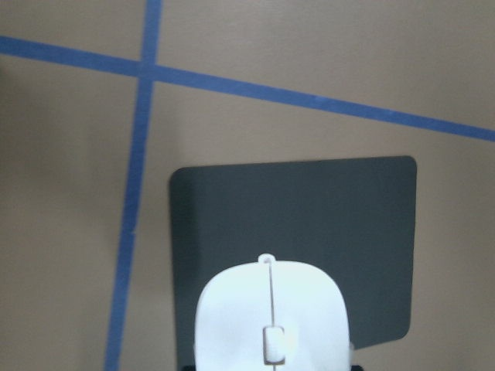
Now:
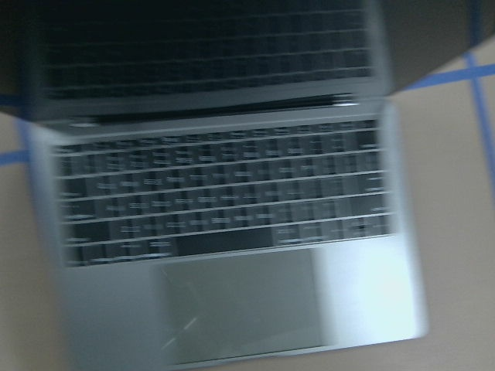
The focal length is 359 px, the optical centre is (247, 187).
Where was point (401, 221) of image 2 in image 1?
out of view
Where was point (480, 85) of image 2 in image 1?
[147, 91]
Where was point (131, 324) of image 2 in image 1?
out of view
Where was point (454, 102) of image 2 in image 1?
[98, 101]
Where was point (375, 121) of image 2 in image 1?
out of view
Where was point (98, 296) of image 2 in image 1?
out of view
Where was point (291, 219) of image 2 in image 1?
out of view
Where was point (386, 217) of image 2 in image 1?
out of view
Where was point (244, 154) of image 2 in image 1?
out of view
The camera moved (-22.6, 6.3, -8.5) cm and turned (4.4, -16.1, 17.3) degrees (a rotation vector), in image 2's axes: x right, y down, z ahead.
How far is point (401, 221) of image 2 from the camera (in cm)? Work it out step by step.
Same point in image 1: out of view, so can't triangulate
Depth ≈ 31.6 cm
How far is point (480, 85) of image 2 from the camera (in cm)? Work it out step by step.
Same point in image 1: (147, 91)
Lens distortion: small
Corrected for the turn = (147, 91) rotated by (-4.4, 16.1, -17.3) degrees = (231, 141)
Disparity in x = 231 - 480 = -249 px
Pixels from centre = 231 - 247 = -16 px
Depth = (focal length × move right - pixels from centre × move ahead) / disparity = (359 × (-22.6) - (-16) × (-8.5)) / (-249) = (-8113.4 - 136) / (-249) = -8249.4 / (-249) = 33.1 cm
